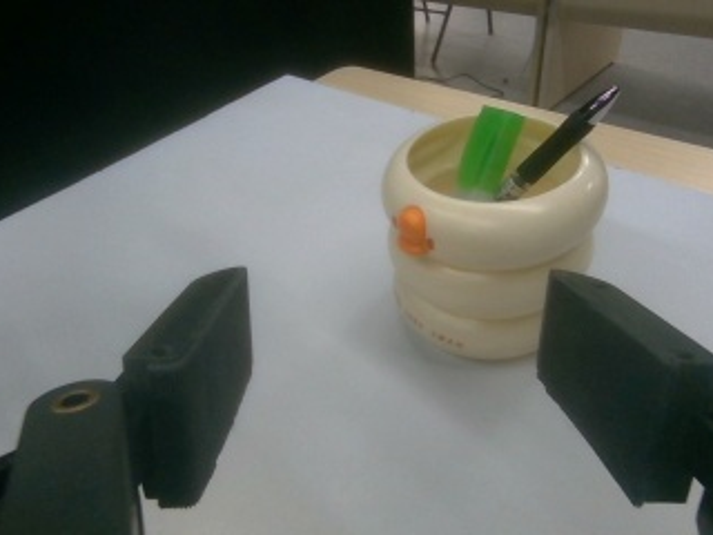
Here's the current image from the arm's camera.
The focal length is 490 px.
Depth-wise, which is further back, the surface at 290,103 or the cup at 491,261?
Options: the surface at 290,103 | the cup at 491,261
the surface at 290,103
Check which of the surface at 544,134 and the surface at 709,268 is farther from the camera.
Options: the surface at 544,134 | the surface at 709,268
the surface at 709,268
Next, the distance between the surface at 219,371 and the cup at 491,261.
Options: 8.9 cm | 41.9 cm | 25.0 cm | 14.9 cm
14.9 cm
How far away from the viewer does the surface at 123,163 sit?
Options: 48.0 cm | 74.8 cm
48.0 cm
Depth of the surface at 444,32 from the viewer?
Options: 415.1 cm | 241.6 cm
241.6 cm
